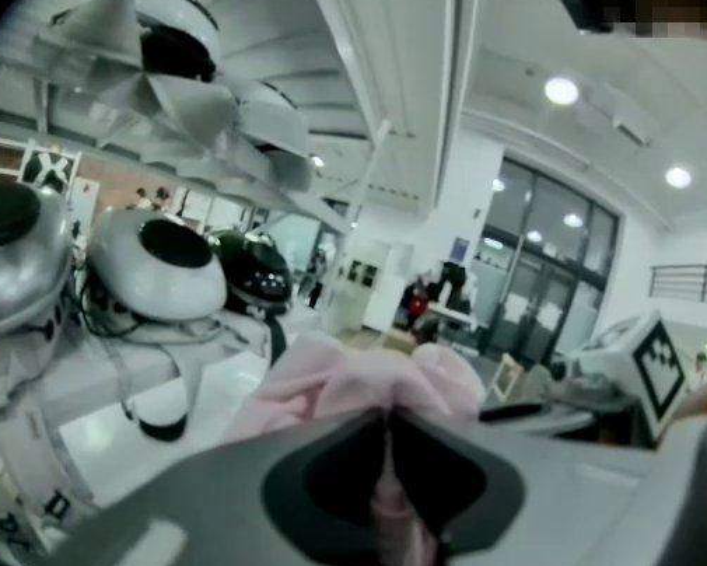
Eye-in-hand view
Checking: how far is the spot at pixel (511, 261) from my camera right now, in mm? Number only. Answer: 3548
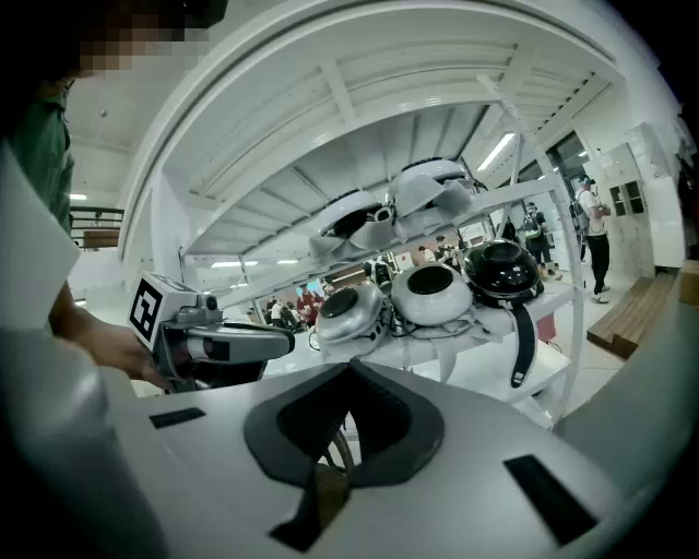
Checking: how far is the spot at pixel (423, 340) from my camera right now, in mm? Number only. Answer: 541
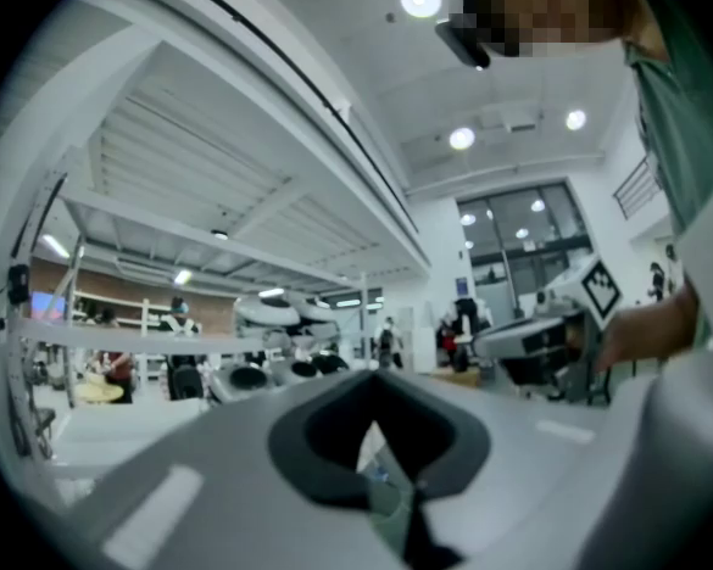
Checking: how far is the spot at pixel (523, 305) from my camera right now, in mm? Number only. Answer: 3313
